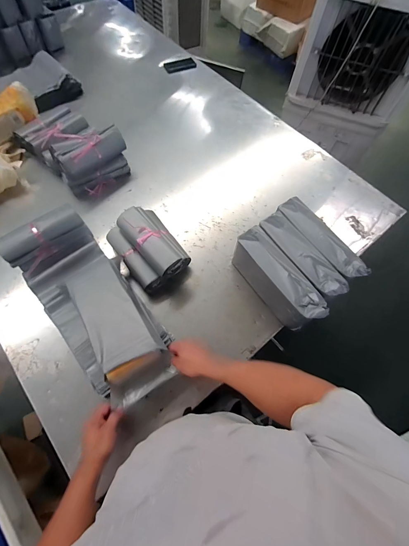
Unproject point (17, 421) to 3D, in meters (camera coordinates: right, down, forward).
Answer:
(-0.962, 0.760, 1.344)

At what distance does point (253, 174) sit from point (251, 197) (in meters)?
0.144

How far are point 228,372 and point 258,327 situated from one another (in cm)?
26.3

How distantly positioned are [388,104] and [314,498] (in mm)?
2163

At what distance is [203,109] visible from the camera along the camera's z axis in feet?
4.180

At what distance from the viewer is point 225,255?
0.900 metres

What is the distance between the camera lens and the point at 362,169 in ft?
6.633

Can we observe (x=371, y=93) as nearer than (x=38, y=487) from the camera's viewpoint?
No

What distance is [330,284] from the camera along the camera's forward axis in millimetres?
715

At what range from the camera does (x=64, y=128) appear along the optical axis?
1.009 metres

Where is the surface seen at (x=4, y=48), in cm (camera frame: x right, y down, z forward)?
(-97.1, -109.0, 126.9)

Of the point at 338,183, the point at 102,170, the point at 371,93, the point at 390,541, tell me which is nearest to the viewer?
the point at 390,541

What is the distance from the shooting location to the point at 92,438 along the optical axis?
0.548 metres

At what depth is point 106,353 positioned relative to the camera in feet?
2.039

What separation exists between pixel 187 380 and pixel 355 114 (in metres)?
1.977

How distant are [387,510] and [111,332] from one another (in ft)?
1.923

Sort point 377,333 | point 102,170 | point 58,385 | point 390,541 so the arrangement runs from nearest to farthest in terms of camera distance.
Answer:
1. point 390,541
2. point 58,385
3. point 102,170
4. point 377,333

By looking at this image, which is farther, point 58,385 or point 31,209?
point 31,209

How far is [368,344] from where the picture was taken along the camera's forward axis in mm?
1853

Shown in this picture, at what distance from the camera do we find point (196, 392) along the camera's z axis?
714 mm

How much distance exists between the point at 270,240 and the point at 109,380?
568mm

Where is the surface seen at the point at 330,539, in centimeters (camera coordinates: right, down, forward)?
(8.6, 18.3, 18.0)

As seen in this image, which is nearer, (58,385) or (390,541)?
(390,541)
